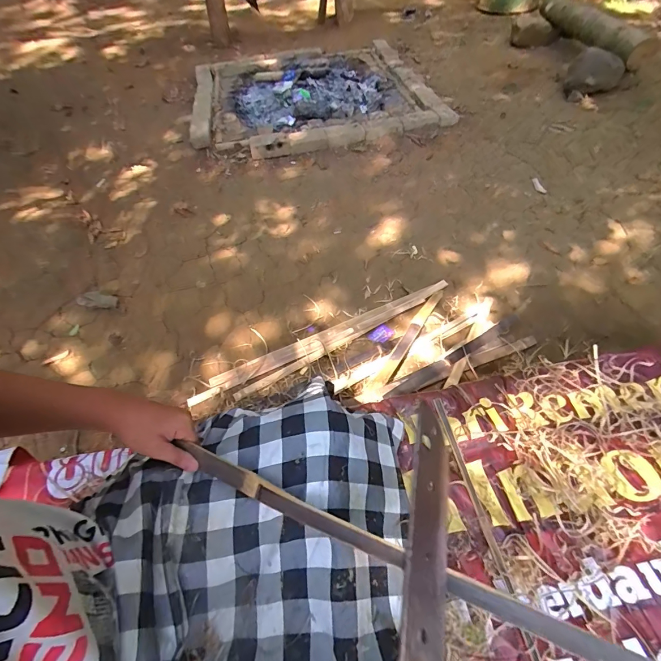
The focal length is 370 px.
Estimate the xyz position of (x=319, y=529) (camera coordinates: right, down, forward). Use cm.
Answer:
(-1.2, 21.4, 39.9)

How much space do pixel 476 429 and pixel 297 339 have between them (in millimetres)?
778

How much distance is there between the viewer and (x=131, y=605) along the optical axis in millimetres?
350

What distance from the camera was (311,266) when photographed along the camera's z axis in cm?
154.9

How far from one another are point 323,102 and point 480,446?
2.23 metres

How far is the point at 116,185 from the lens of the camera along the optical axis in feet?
7.18

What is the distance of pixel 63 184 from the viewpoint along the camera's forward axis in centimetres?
232.3

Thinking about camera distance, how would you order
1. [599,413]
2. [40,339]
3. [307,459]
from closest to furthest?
[307,459], [599,413], [40,339]

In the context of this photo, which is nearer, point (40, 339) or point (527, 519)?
point (527, 519)

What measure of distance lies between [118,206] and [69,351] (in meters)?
1.14

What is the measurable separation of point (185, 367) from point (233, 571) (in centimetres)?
100.1

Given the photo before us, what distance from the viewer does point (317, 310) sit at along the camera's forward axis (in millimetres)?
1408

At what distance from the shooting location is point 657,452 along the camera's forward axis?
619mm

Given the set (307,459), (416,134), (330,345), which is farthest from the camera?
(416,134)

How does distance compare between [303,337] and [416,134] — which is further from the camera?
[416,134]

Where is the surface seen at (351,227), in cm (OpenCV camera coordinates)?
(9.5, -46.3, 168.2)

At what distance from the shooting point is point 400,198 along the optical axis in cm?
174.2

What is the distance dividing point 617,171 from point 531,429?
5.620 ft

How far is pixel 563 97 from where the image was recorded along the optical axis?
7.078 feet

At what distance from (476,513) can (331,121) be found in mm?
2038

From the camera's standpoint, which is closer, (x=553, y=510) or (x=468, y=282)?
(x=553, y=510)

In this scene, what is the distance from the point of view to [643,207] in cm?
158.3

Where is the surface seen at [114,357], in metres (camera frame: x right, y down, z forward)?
(-0.809, 0.103, 1.394)
